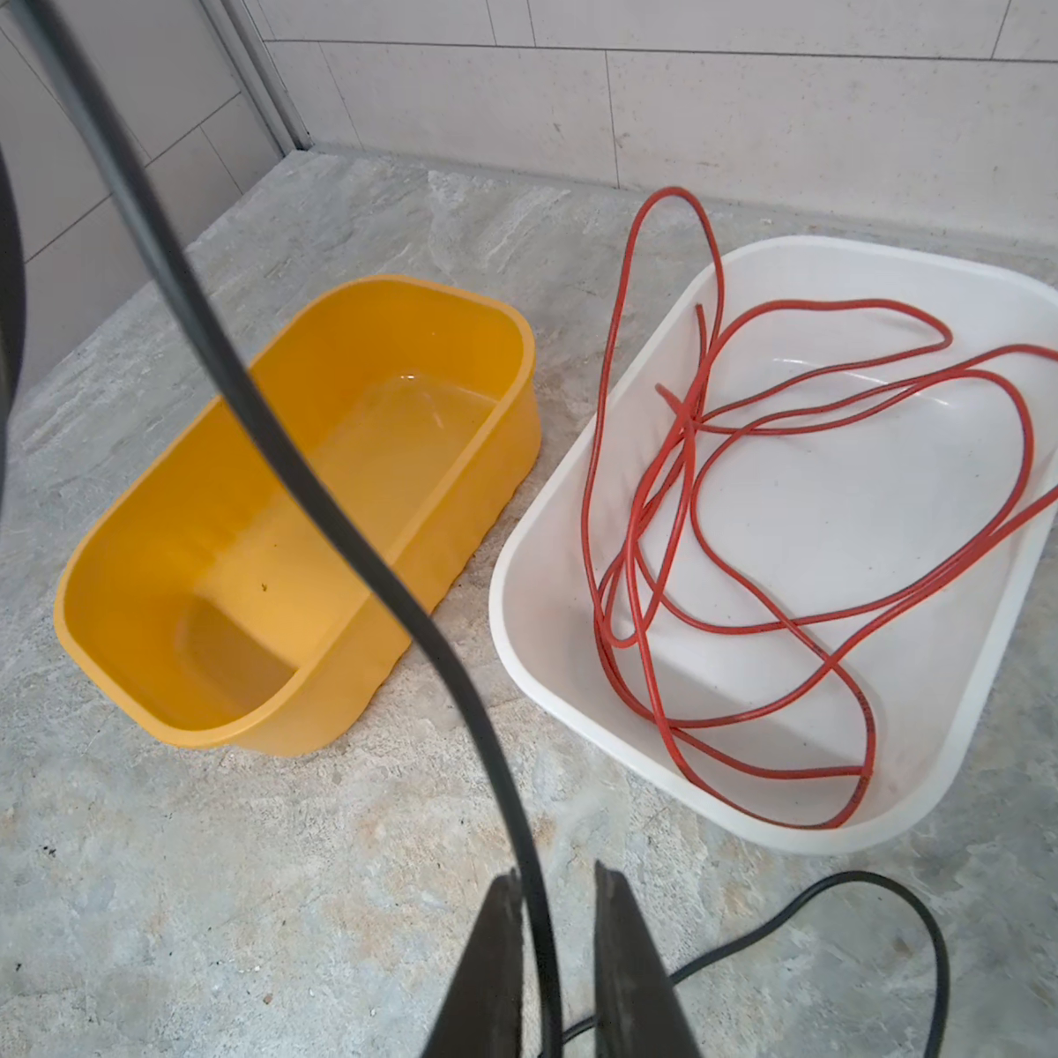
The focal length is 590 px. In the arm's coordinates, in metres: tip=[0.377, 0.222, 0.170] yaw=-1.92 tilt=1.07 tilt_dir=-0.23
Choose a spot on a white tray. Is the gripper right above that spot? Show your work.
White tray: at (832, 541)
Where the gripper would land: (640, 956)
Error right in the image ≈ 0.103 m
Error up in the image ≈ 0.150 m
Image right, in the arm's axes = (cos(yaw), sin(yaw)) = (cos(-1.92), sin(-1.92)) = (-0.342, -0.940)
Image up, in the arm's axes = (-sin(yaw), cos(yaw)) = (0.940, -0.342)
Move = error right × image right + error up × image up = 0.103 × (-0.342, -0.940) + 0.150 × (0.940, -0.342) = (0.106, -0.148) m
Target = tip + move = (0.377, 0.222) + (0.106, -0.148) = (0.483, 0.074) m
Distance to move = √(0.106² + (-0.148)²) = 0.182 m
Lined up (within 0.02 m)? 0.182 ≥ 0.02, so no
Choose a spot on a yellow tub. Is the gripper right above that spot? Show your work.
Yellow tub: at (215, 619)
Where the gripper would land: (640, 956)
Error right in the image ≈ -0.222 m
Error up in the image ≈ 0.154 m
Image right, in the arm's axes = (cos(yaw), sin(yaw)) = (cos(-1.92), sin(-1.92)) = (-0.342, -0.940)
Image up, in the arm's axes = (-sin(yaw), cos(yaw)) = (0.940, -0.342)
Move = error right × image right + error up × image up = -0.222 × (-0.342, -0.940) + 0.154 × (0.940, -0.342) = (0.221, 0.156) m
Target = tip + move = (0.377, 0.222) + (0.221, 0.156) = (0.598, 0.378) m
Distance to move = √(0.221² + 0.156²) = 0.271 m
Lined up (within 0.02 m)? 0.271 ≥ 0.02, so no
